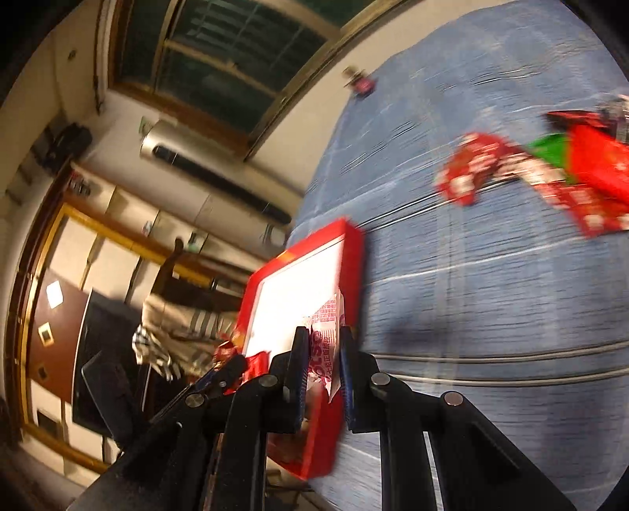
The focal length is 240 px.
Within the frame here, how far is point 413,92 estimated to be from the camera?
0.295 meters

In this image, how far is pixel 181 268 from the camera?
1752mm

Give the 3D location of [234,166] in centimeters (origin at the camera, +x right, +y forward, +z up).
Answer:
(-70.3, 176.4, 85.6)

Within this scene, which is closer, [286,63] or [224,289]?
[286,63]

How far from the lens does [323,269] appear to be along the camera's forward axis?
293 mm

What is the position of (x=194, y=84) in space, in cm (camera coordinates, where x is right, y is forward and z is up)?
(-103.7, 134.2, 153.0)

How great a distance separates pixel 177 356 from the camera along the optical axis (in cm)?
60.6

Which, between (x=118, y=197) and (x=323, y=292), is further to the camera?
(x=118, y=197)

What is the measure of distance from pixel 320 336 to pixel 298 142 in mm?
1861

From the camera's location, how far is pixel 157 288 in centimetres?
69.2

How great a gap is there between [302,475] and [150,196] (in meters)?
2.189

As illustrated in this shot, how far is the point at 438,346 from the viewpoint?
0.153 m

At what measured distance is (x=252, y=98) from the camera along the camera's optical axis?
1453 millimetres

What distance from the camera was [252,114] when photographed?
1.614 meters

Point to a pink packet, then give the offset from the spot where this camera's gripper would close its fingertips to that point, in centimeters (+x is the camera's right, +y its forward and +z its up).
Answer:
(326,338), offset (0.2, -1.3, 0.3)

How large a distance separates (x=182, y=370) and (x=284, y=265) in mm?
596

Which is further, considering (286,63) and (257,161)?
(257,161)

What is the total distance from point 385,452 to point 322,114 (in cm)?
171.7
